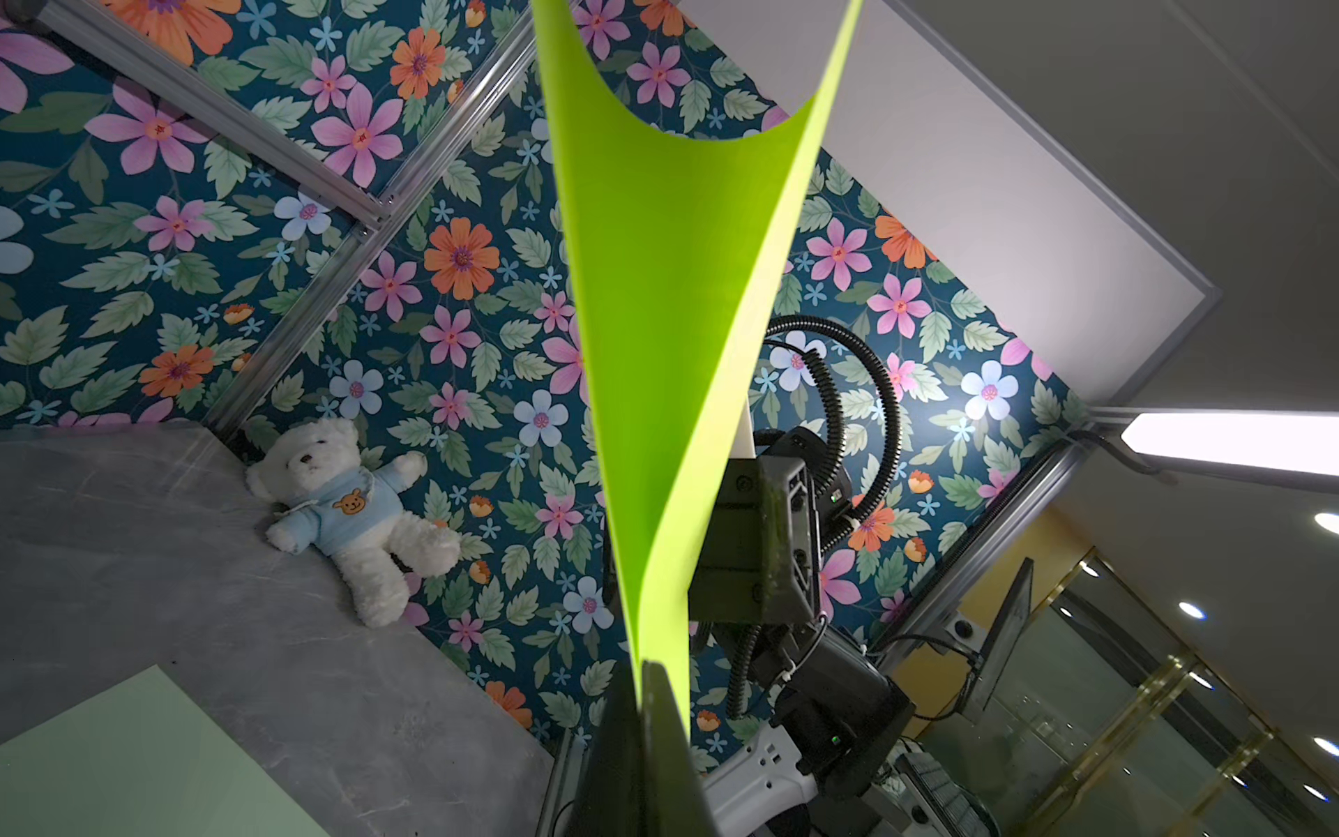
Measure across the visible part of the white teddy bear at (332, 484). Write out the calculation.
Physical size ~ 28.6 cm
Edges: (283, 434), (424, 576)
Apparent size = sqrt((424 - 283)**2 + (576 - 434)**2) = 200 px
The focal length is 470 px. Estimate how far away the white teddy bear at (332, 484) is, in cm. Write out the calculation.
Distance from the camera = focal length * physical size / apparent size = 470 * 28.6 / 200 = 67.2 cm
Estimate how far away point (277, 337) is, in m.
0.738
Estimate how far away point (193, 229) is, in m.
0.527
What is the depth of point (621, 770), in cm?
6.7
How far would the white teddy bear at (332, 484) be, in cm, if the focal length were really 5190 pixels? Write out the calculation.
Distance from the camera = focal length * physical size / apparent size = 5190 * 28.6 / 200 = 742.2 cm
